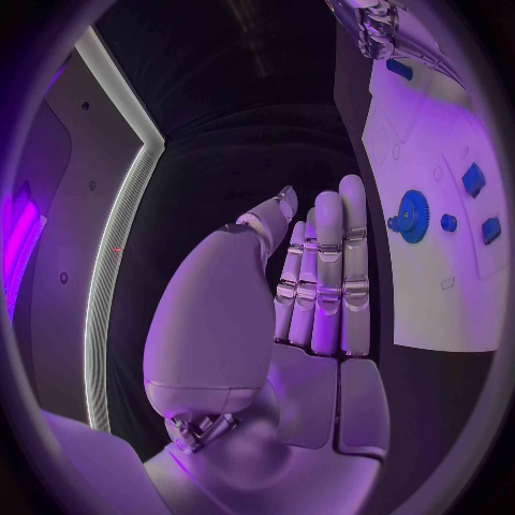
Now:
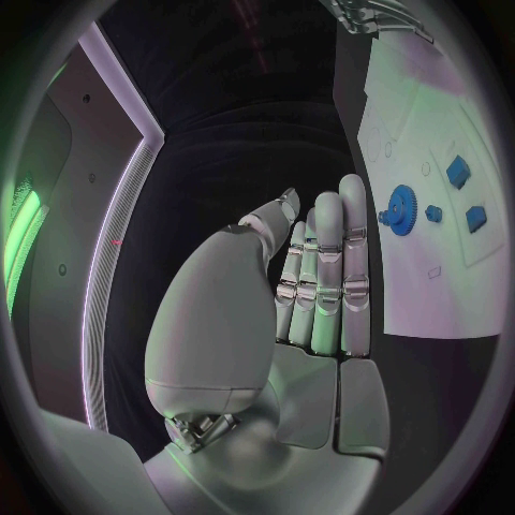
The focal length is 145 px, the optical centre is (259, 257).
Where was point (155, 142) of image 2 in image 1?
[155, 148]
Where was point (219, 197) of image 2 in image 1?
[220, 203]
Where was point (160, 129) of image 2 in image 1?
[160, 135]
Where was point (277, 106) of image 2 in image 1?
[277, 109]
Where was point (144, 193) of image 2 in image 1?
[145, 200]
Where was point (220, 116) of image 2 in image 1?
[220, 121]
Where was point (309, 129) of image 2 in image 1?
[310, 131]
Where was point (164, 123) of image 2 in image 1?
[164, 129]
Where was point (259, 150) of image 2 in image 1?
[260, 154]
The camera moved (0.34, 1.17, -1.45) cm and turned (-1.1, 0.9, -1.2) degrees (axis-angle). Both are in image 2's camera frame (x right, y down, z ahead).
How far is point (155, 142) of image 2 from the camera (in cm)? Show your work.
Match in image 1: (155, 148)
Lens distortion: too large to triangulate
Depth ≈ 109.8 cm
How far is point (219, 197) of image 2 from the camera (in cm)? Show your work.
Match in image 1: (220, 203)
Lens distortion: too large to triangulate
Depth ≈ 74.7 cm
